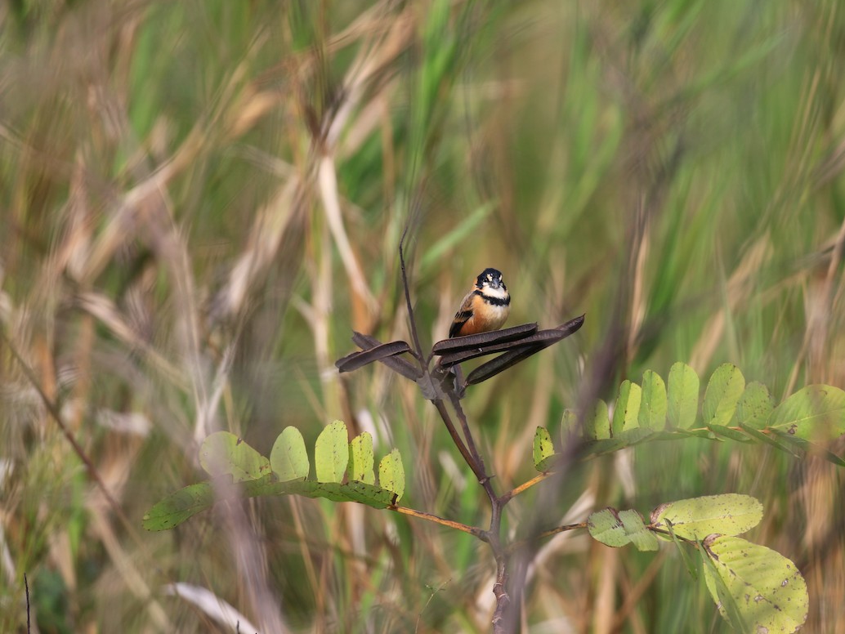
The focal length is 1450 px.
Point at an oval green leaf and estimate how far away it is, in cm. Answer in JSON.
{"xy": [709, 515], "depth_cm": 115.4}
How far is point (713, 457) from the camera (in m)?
1.81
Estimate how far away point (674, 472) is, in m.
1.77
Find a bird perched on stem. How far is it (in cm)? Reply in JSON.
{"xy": [482, 305], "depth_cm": 136.6}
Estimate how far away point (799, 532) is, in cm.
168.3
